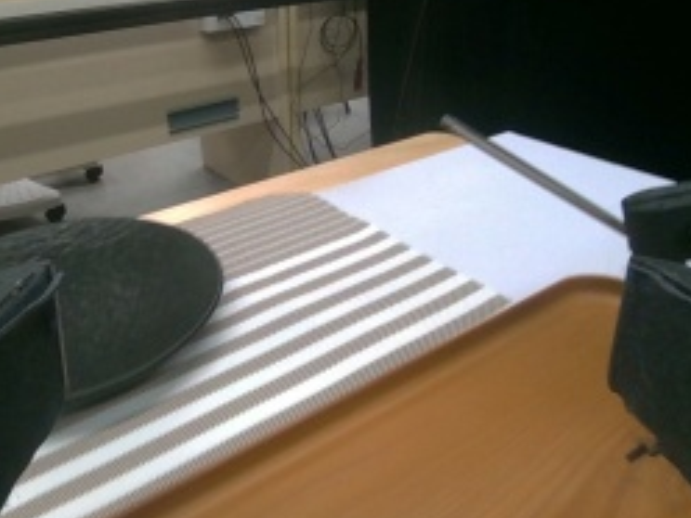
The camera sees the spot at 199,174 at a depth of 219.6 cm.
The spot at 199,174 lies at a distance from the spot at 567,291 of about 195.4 cm.
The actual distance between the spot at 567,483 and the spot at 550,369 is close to 7.9 cm.
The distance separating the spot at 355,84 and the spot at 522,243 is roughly 150.0 cm.
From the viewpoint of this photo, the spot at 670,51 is 122.0 cm away.
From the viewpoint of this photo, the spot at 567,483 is 27.3 cm away.
